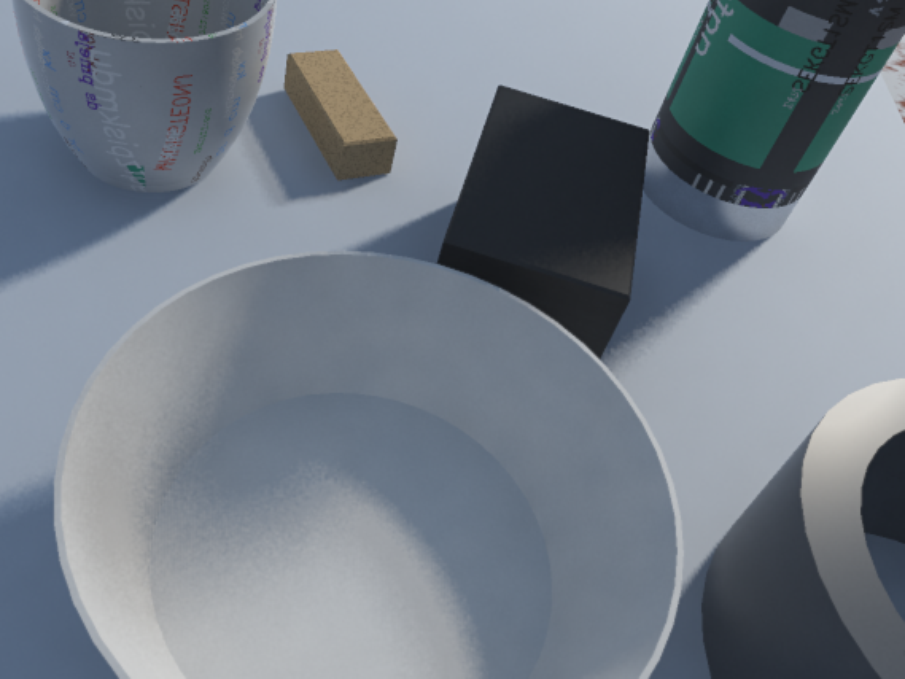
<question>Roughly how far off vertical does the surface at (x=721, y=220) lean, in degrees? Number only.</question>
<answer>0</answer>
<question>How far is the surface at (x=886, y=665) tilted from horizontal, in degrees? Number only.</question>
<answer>0</answer>
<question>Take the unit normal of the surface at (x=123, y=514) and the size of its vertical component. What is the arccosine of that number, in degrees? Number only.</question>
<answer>66</answer>
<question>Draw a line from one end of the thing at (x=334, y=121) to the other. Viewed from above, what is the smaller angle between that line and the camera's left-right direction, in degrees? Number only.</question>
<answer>64</answer>
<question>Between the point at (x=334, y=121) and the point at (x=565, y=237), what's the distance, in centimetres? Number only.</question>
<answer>10</answer>
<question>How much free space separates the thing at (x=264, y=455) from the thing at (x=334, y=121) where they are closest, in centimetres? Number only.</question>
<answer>8</answer>
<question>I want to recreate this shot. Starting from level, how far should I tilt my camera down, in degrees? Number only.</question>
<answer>46</answer>
